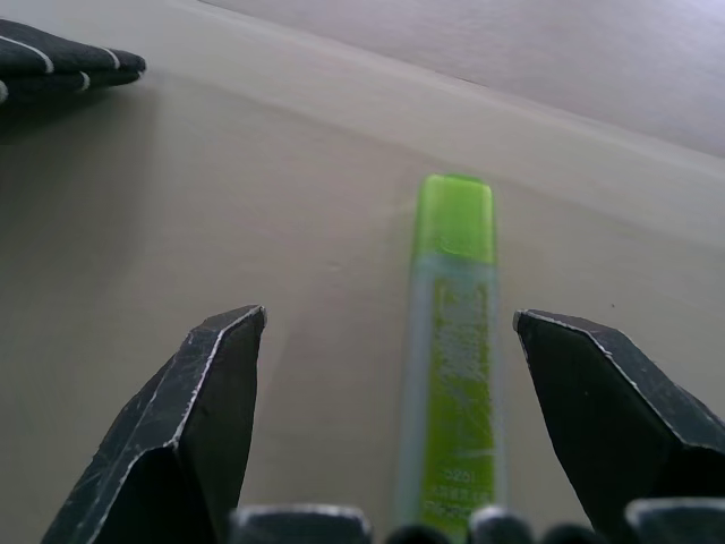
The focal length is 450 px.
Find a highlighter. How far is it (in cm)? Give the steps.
Location: (453, 363)
Edge pixels: (406, 355), (494, 362)
Apparent span = √((494 - 406)² + (362 - 355)²) = 88 px
Physical span ≈ 2.2 cm
Depth = focal length × physical span / apparent span = 450 × 2.2 / 88 = 11.3 cm
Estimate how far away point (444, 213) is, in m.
0.132
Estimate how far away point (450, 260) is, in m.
0.123
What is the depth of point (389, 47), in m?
0.191
